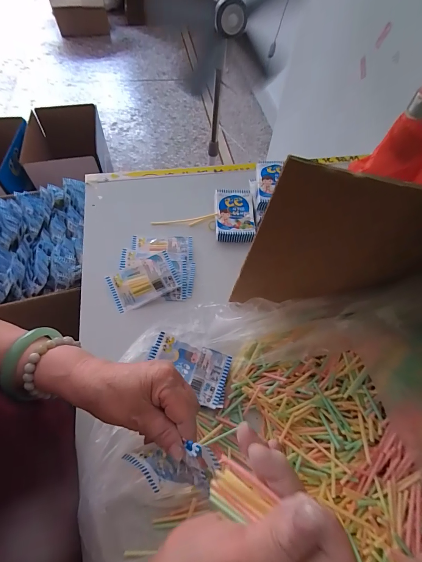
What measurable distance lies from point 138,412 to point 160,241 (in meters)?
0.317

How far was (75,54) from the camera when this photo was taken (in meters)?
2.173

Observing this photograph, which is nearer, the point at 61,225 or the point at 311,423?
the point at 311,423

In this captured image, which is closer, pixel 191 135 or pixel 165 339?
pixel 165 339

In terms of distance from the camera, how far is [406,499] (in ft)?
0.947

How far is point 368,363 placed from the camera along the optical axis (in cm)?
34.8

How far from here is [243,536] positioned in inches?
6.63

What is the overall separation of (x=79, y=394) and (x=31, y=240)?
48.5cm

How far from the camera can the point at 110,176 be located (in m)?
0.598

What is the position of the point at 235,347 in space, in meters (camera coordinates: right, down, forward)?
(0.034, 0.095, 0.412)

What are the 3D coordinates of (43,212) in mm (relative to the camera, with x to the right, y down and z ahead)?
(-371, -151, 645)

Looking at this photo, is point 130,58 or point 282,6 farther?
point 130,58

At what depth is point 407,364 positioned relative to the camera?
0.332 meters

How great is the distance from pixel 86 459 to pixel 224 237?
0.375 meters

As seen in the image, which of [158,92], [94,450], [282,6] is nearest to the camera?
[94,450]

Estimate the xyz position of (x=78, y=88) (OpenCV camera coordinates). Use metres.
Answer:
(-0.916, -1.332, 2.011)

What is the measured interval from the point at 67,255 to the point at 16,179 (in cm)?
55.9

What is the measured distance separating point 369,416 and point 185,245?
35.9cm

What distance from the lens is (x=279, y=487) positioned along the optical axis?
0.193 meters

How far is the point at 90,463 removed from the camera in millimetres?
320

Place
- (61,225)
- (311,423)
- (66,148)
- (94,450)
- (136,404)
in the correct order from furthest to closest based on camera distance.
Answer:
(66,148) → (61,225) → (311,423) → (94,450) → (136,404)

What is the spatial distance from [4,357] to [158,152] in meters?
1.634

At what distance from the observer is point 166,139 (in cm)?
178.8
